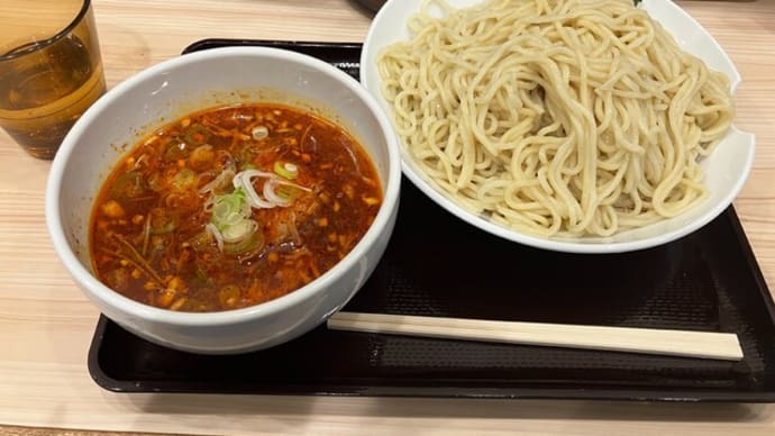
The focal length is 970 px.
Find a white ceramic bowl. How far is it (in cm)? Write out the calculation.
Position in the image: (178, 101)
Opposite edges: (46, 219), (397, 152)
Apparent size = √((397 − 46)² + (219 − 152)²) = 357 px
Physical size ≈ 17.1 cm
Distance = focal length × physical size / apparent size = 970 × 17.1 / 357 = 46.5 cm
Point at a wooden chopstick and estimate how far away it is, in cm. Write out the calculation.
Position in the image: (547, 335)
Opposite edges: (328, 318), (739, 348)
Apparent size = √((739 − 328)² + (348 − 318)²) = 412 px
Physical size ≈ 20.6 cm
Distance = focal length × physical size / apparent size = 970 × 20.6 / 412 = 48.5 cm
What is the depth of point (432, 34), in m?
0.606
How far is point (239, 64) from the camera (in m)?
0.498
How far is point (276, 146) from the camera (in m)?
0.501
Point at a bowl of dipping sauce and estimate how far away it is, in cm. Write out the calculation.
Position in the image: (225, 199)
Opposite edges: (53, 239), (397, 155)
Apparent size = √((397 − 53)² + (239 − 155)²) = 354 px
Physical size ≈ 17.0 cm
Distance = focal length × physical size / apparent size = 970 × 17.0 / 354 = 46.6 cm
